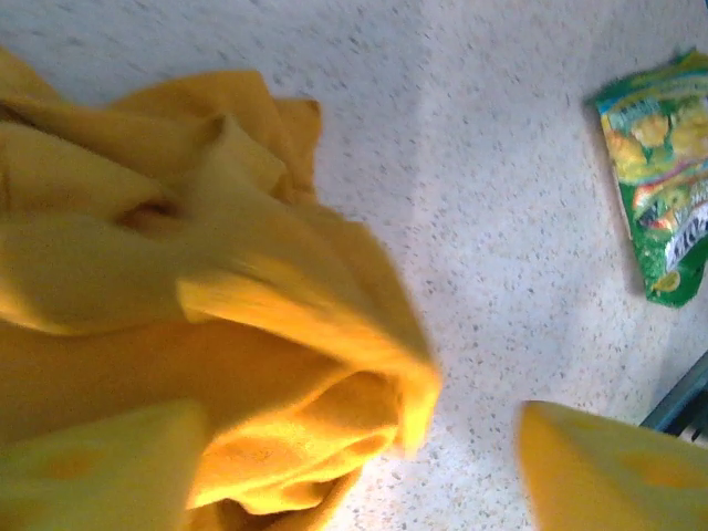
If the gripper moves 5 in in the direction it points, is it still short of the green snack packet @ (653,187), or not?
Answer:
Yes
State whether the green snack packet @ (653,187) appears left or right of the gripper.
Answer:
Right
